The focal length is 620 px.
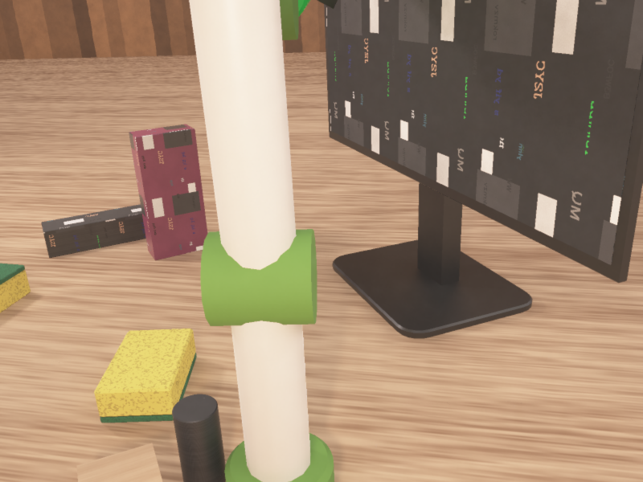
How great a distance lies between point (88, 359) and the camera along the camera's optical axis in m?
0.63

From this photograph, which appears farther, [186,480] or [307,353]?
[307,353]

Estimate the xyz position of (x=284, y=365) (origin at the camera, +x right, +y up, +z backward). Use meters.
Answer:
(-0.023, -0.077, -0.385)

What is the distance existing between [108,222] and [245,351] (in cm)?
59.4

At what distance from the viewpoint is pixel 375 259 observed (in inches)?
31.87

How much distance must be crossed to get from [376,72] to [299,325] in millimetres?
467

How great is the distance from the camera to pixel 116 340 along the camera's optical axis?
0.67 meters

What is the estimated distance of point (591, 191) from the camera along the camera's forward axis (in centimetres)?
47.2

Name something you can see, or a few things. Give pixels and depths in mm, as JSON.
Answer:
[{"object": "cylinder", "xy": [199, 439], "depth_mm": 438}, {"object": "monitor", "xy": [489, 140], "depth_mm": 577}, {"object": "sponge", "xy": [146, 376], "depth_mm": 542}, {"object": "box", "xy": [169, 189], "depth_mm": 837}]

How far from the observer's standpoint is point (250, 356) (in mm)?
381

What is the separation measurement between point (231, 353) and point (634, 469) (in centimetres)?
37.2

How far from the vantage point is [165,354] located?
0.57 meters

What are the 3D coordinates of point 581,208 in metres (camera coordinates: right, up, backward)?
(0.204, 0.026, -0.485)

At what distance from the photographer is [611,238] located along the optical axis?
18.19 inches

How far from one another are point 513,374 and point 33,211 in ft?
2.85

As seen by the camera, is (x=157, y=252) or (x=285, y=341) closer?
(x=285, y=341)

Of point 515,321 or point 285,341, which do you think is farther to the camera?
point 515,321

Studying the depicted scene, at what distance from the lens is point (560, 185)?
50.2 cm
